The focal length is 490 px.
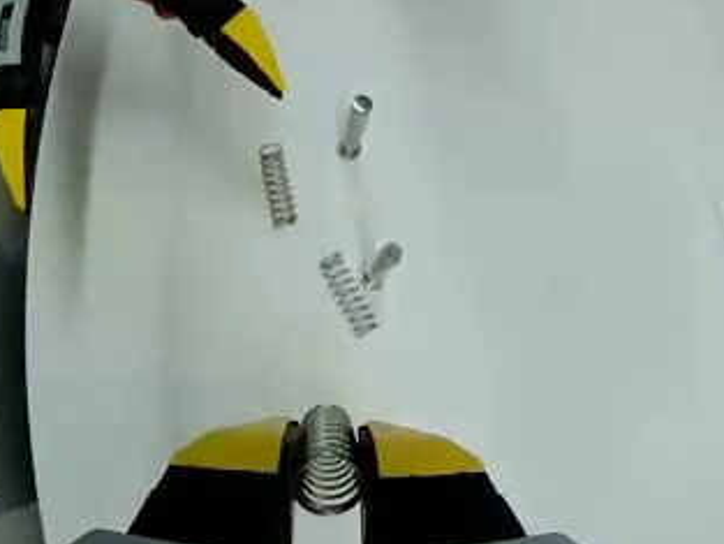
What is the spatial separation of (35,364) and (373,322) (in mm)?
215

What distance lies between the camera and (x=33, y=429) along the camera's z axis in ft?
0.807

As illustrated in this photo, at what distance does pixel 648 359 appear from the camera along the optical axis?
0.326 metres

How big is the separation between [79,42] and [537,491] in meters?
0.472

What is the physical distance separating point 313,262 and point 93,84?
0.697 feet

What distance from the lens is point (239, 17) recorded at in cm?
21.3

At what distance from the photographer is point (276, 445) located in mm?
102

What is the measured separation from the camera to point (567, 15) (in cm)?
39.8

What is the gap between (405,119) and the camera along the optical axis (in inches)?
13.26

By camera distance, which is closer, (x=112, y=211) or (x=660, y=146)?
(x=112, y=211)

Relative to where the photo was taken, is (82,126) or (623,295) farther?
(623,295)

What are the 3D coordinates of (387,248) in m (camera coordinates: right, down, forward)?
(0.013, -0.012, 0.250)

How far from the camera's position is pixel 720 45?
450 mm

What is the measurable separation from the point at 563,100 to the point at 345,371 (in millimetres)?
278

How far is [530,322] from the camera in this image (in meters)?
0.316

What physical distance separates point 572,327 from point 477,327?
0.074m

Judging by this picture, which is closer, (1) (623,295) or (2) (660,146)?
(1) (623,295)

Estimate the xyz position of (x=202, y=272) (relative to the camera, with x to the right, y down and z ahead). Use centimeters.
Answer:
(-9.7, 0.1, 28.8)

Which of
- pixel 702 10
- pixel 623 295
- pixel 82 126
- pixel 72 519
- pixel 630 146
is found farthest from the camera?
pixel 702 10

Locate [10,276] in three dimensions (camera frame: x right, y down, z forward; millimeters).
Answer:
(-244, 11, 280)

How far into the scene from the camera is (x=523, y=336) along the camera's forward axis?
1.027 feet

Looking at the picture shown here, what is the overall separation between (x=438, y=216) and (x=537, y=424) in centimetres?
15.5

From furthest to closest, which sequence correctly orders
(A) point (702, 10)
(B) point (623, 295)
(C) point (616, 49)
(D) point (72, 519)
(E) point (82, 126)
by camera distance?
(A) point (702, 10)
(C) point (616, 49)
(B) point (623, 295)
(E) point (82, 126)
(D) point (72, 519)
